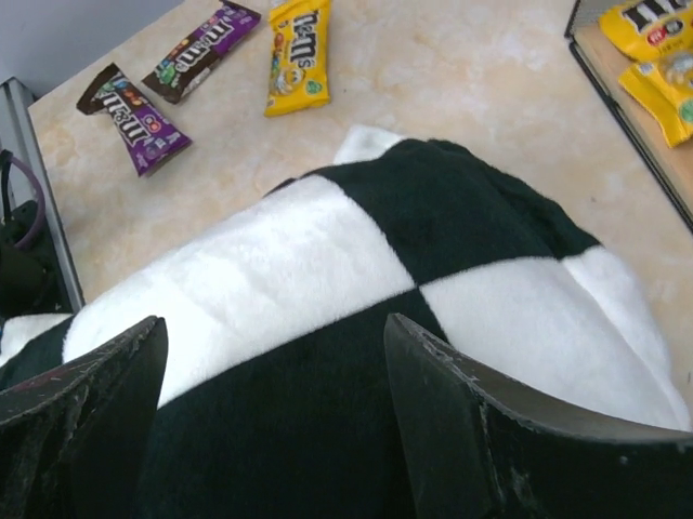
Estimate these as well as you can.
The purple candy bag at pixel column 155, row 141, when compared with the black-and-white checkered plush cushion at pixel column 410, row 233 in the photo, sits on the left.
Along the camera's depth axis, the black-and-white checkered plush cushion at pixel column 410, row 233 relative to the purple candy bag at pixel column 155, row 141 is closer.
Vertical direction of the black-and-white checkered plush cushion at pixel column 410, row 233 from the purple candy bag at pixel column 155, row 141 in the frame: down
